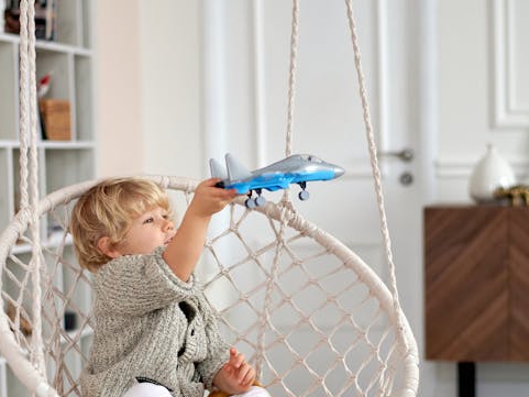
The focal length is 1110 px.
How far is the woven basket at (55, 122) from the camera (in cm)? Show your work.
Edge pixels: (55, 98), (55, 141)
Actual span ≈ 14.3 cm
Apparent span = 141 - 98 = 43 px
Distance = focal length · actual span / apparent span = 1110 · 14.3 / 43 = 369.1 cm
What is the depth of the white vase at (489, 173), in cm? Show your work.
Edge pixels: (468, 194), (510, 164)
Actual span ≈ 18.1 cm
Apparent span = √((510 - 468)² + (194 - 164)²) = 52 px
Distance = focal length · actual span / apparent span = 1110 · 18.1 / 52 = 386.4 cm
